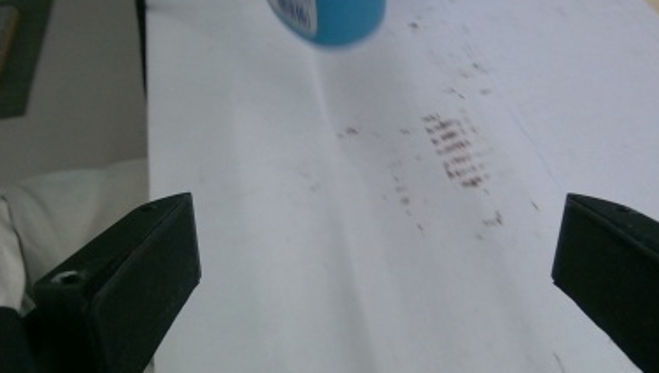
If you measured straight from pixel (545, 119) to pixel (205, 235) with a ruler, what would you get (m)?
Roughly 0.286 m
Does pixel (205, 235) appear deeper in the image than pixel (113, 27)? (yes/no)
No
I want to know how far pixel (423, 20) is from the camera. Measure in m.
Roughly 0.375 m
checking depth order, pixel (235, 147) or pixel (216, 7) nearer the camera?
Pixel (235, 147)
How far off is pixel (95, 135) from whoever took this picture (m)?
Roughly 1.143 m
At what distance from the camera does pixel (545, 119) appear (m)?
Roughly 0.312 m
